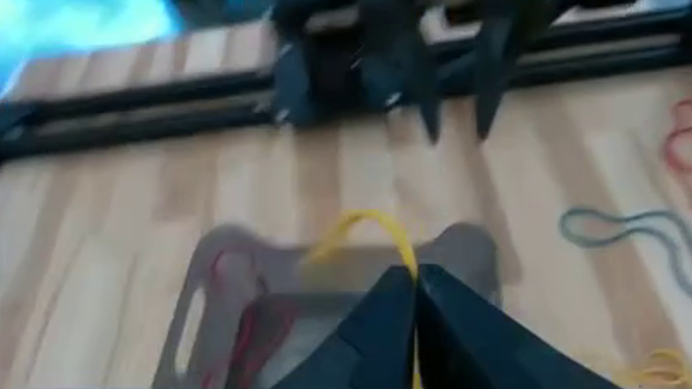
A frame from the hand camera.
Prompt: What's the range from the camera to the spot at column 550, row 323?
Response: It's about 38.8 cm away.

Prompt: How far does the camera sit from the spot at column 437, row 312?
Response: 8.5 cm or so.

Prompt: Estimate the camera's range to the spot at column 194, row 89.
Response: Depth: 60.2 cm.

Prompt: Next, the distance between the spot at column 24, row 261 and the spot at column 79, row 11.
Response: I'd say 254.1 cm.

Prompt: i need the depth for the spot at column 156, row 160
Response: The depth is 55.9 cm.

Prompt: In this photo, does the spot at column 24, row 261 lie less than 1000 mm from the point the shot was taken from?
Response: Yes

